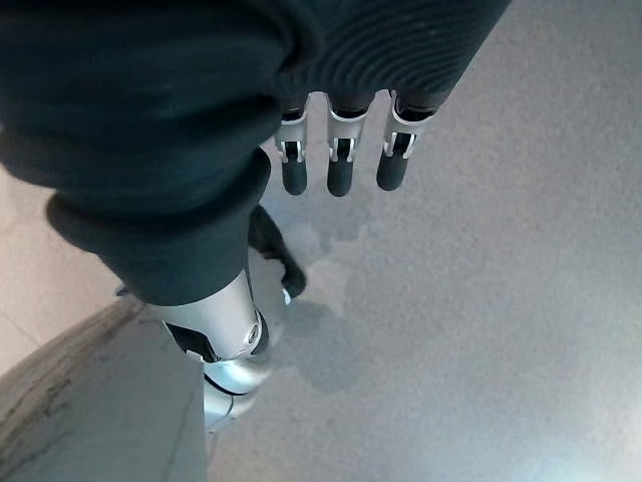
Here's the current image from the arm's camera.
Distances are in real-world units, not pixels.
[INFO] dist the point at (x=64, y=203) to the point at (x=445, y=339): 56 cm
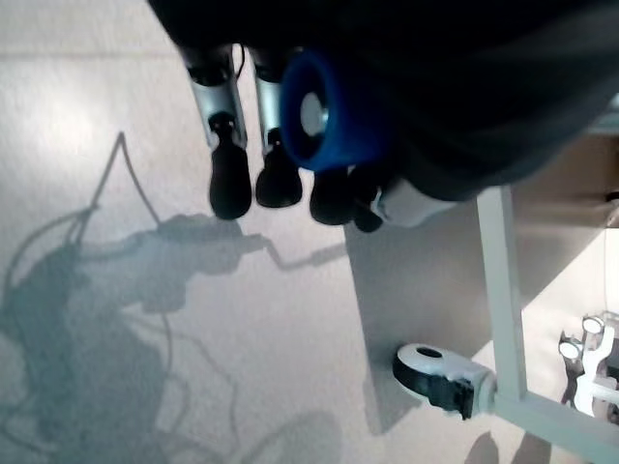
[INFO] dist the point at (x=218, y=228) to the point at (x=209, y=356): 17 cm
